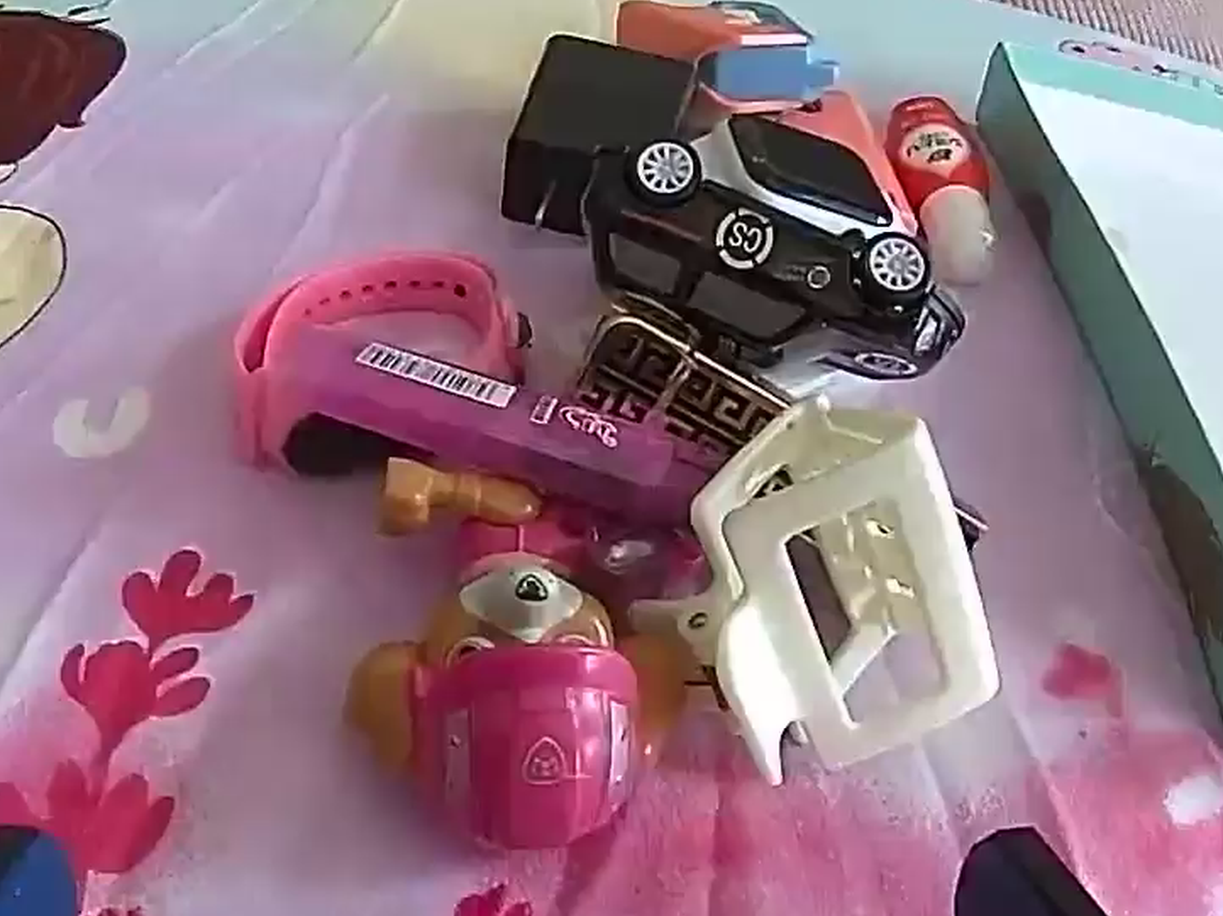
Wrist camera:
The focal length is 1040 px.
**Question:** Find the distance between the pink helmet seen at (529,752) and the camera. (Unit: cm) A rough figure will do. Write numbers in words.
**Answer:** Thirteen centimetres

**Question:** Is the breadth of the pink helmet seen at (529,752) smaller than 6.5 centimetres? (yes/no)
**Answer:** Yes

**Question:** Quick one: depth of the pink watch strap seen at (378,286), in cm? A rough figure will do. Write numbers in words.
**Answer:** Twenty-two centimetres

